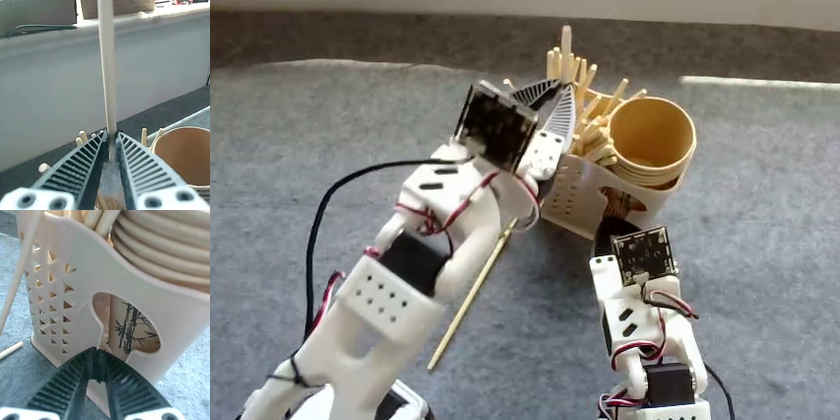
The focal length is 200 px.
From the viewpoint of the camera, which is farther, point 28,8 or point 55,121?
point 55,121

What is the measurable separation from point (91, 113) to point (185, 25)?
331 mm

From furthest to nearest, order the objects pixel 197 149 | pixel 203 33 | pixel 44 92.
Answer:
pixel 203 33 → pixel 44 92 → pixel 197 149

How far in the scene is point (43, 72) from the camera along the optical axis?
1.299ft

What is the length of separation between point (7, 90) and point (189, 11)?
44.2 centimetres

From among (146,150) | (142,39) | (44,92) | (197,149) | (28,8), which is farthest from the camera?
(142,39)

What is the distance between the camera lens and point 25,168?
445 millimetres

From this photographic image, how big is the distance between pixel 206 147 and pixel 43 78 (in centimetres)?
32.0

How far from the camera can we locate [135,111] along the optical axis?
1.824ft

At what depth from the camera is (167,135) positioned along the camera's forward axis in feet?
0.668

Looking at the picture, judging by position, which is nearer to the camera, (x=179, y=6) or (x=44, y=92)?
(x=44, y=92)

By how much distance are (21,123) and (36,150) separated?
8.0cm

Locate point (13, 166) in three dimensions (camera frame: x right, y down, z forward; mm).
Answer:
(-203, 136, 455)

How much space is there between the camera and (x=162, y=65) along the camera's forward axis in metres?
0.526

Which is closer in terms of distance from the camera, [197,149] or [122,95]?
[197,149]

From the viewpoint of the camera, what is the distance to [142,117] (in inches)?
21.38

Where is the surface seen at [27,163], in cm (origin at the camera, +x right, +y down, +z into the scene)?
(-17.4, 13.2, 45.7)

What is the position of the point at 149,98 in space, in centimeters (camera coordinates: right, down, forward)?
(12.7, -1.9, 55.7)

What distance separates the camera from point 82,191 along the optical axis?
0.275ft

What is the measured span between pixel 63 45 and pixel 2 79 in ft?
0.410

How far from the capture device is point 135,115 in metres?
0.556

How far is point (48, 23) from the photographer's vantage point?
34.7 centimetres
